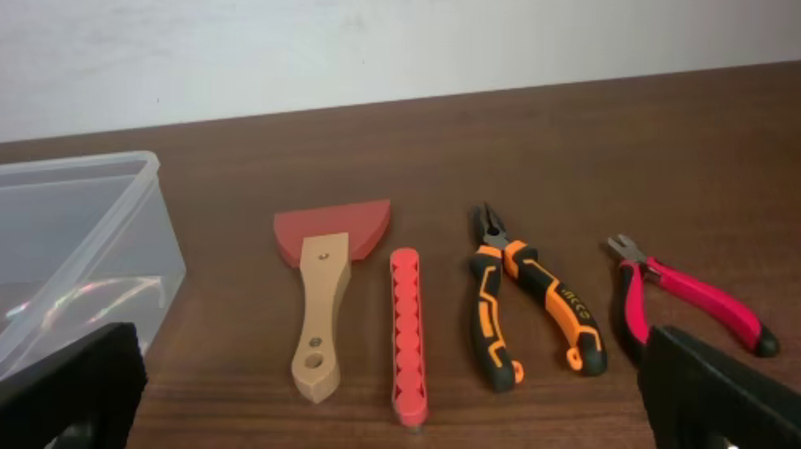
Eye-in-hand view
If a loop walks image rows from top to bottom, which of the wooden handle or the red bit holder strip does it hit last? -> The red bit holder strip.
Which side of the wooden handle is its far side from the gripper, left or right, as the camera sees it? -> Left.
